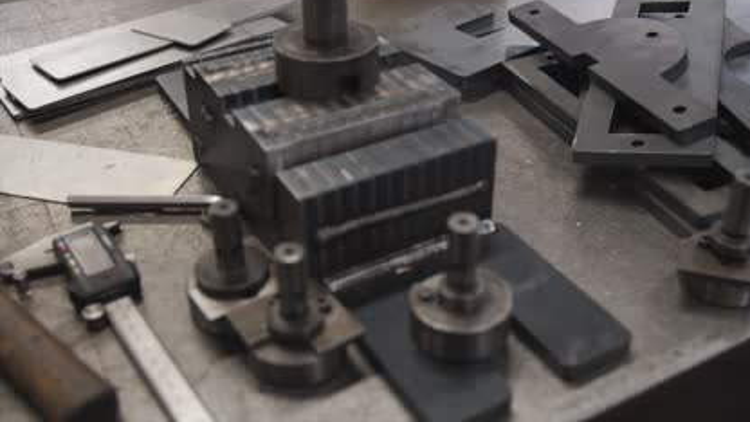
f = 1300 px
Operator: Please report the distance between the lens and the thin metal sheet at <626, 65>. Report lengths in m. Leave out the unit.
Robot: 0.896
